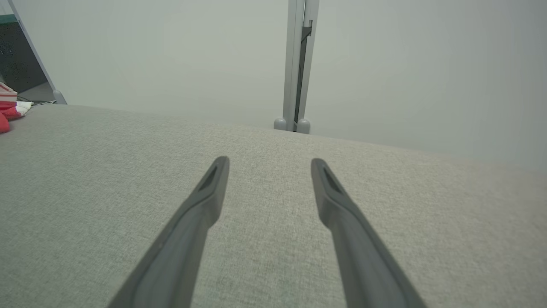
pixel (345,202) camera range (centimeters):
7.7
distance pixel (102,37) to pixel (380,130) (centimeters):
89.5
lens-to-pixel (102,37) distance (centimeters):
63.5
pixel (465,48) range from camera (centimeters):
43.2
